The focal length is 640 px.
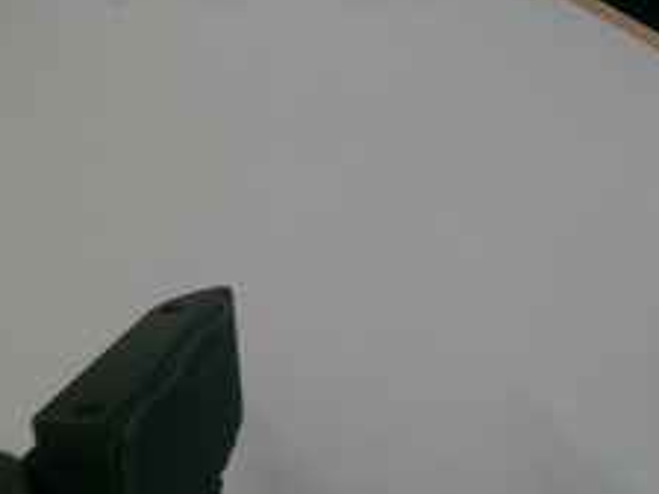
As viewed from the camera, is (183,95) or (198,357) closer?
(198,357)

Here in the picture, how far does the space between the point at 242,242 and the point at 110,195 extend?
4.4cm

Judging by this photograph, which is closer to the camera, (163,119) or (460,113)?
(163,119)

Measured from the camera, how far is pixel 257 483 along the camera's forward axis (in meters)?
0.144

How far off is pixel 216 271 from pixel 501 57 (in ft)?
0.741

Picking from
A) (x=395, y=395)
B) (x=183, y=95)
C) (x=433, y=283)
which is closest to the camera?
(x=395, y=395)

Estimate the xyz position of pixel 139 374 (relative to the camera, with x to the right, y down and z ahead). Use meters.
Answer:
(-0.021, 0.014, 0.074)

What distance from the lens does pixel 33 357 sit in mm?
163

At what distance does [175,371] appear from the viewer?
0.077 m

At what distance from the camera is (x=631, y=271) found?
221 mm

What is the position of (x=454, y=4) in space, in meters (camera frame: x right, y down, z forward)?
(0.077, -0.148, 0.390)

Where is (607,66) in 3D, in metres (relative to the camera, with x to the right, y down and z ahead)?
(0.163, -0.107, 0.361)

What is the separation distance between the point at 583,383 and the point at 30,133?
0.639 feet

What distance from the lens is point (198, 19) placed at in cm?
31.3

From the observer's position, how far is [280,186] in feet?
0.745

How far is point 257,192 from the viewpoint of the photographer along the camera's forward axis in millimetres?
222

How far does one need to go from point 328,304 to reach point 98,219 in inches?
2.89

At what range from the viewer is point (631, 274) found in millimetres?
220

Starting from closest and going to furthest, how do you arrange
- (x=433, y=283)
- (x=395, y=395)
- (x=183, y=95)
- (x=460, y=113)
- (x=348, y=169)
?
(x=395, y=395) → (x=433, y=283) → (x=348, y=169) → (x=183, y=95) → (x=460, y=113)

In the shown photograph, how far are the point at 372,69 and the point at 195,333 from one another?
0.799 ft

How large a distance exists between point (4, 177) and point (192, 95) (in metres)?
0.079

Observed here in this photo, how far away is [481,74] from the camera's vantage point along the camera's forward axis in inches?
12.68

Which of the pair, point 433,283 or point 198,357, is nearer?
point 198,357
